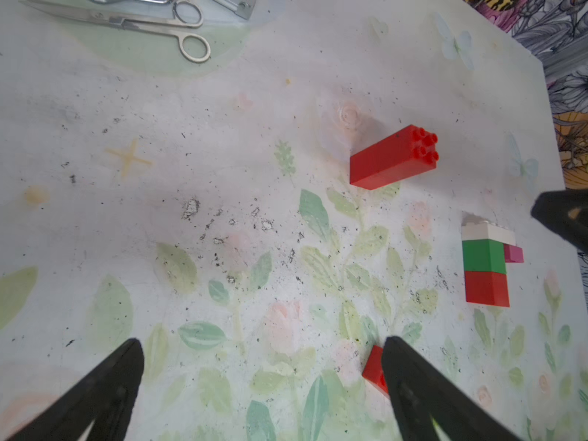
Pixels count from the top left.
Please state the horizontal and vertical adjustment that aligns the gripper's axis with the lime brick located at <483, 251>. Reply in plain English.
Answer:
It's 282 mm to the right and 98 mm down.
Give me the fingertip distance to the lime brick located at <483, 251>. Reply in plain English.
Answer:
It's 360 mm.
